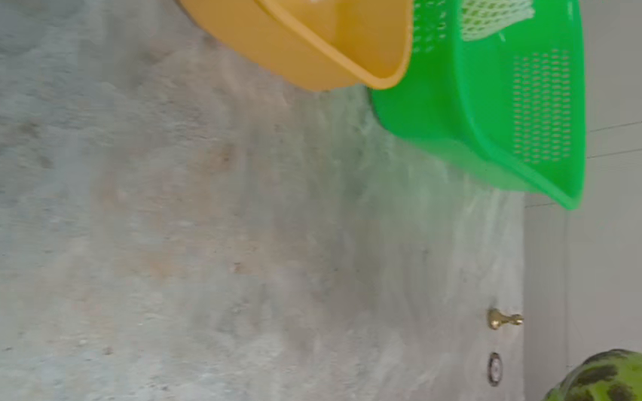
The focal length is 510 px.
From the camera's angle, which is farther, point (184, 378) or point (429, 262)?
point (429, 262)

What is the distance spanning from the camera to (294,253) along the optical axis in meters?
0.333

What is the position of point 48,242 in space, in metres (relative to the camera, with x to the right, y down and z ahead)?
(-0.110, 0.018, 0.223)

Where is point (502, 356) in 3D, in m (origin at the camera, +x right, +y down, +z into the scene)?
(0.230, 0.186, 0.595)

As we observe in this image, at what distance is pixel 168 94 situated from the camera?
0.277 meters

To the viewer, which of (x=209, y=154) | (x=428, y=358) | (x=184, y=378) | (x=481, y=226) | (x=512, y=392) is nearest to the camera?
(x=184, y=378)

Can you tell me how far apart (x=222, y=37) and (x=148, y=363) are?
0.540ft

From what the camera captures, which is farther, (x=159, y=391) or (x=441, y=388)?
(x=441, y=388)

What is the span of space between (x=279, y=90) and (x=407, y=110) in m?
0.104

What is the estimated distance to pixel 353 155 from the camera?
395 millimetres

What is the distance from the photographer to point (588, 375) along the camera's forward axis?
0.552 feet

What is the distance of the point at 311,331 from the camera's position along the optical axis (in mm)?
337

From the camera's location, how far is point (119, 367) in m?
0.237

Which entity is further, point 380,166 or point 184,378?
point 380,166

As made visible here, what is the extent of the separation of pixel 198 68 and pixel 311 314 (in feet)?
0.511

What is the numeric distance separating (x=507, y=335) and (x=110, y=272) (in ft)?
1.697

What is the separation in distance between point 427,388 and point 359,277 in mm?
145

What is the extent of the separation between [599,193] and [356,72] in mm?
553

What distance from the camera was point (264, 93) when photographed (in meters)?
0.328

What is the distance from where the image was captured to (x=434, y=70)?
0.349 meters

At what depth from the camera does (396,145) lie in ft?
1.464

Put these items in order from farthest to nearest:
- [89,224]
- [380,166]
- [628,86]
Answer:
[628,86]
[380,166]
[89,224]

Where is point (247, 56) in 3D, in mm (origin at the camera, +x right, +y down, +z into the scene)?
(-39, -73, 310)
